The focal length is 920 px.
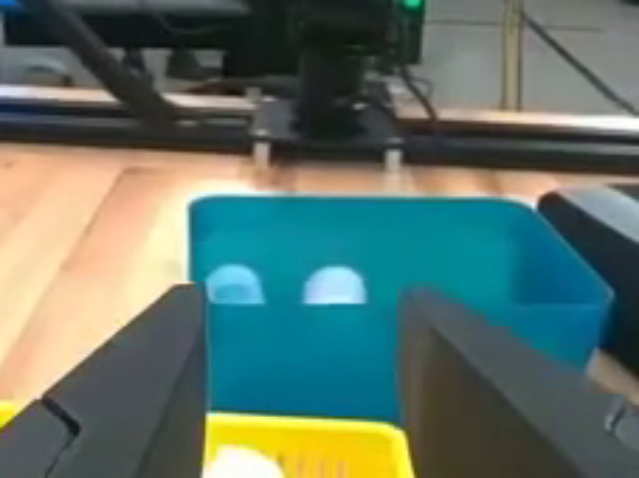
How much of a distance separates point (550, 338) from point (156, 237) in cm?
28.7

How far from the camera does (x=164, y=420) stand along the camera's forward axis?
0.236 feet

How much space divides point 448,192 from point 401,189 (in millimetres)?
36

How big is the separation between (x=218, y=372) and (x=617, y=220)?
23.5 cm

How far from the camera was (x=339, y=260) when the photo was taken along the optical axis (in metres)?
0.510

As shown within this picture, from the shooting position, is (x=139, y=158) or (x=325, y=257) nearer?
(x=325, y=257)

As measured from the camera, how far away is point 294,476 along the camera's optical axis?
0.321 meters

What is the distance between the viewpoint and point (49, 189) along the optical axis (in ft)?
2.179

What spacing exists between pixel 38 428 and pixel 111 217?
0.568 m

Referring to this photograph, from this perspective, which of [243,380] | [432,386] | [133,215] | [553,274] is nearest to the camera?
[432,386]

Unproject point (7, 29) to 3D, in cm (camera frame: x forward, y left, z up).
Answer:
(104.0, 37.3, 24.9)

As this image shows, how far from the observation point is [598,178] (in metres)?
0.764

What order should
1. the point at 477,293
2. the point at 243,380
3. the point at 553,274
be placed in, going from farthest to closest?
1. the point at 477,293
2. the point at 553,274
3. the point at 243,380

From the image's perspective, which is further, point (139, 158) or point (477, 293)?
point (139, 158)

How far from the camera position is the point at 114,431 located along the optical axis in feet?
0.224

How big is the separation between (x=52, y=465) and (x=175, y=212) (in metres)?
0.585

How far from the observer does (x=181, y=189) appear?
0.681 m

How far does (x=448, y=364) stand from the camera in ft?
0.302

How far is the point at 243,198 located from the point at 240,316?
12.0 centimetres

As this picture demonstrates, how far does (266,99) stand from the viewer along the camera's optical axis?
823 millimetres

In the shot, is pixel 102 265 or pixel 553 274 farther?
pixel 102 265

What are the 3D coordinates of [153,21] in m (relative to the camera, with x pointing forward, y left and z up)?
(1.057, 0.199, 0.260)

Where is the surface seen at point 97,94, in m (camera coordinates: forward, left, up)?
(0.829, 0.209, 0.135)
